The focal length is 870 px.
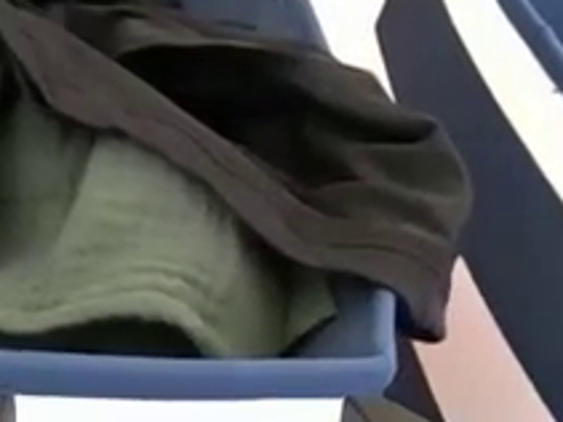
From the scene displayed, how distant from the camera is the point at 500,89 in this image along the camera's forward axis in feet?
1.350

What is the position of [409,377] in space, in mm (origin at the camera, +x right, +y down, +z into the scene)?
(65, 88, 474)

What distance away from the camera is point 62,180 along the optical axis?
21.2cm

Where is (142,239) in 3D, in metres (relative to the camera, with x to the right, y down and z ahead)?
(-0.032, 0.006, 0.198)

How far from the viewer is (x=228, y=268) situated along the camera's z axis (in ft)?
0.657

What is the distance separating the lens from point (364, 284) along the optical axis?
0.205 meters

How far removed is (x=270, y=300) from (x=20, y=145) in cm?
7.6

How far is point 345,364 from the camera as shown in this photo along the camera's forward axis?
18.5 centimetres

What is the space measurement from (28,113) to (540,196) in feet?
0.778

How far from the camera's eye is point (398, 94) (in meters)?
0.517

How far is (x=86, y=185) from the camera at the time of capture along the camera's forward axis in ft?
0.673

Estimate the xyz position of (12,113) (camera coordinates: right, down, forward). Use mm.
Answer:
(-71, -26, 223)

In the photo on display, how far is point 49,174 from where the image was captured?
214 millimetres

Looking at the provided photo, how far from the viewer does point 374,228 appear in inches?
8.38

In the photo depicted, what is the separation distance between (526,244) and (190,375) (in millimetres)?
259

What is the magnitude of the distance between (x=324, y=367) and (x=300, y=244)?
0.035 metres
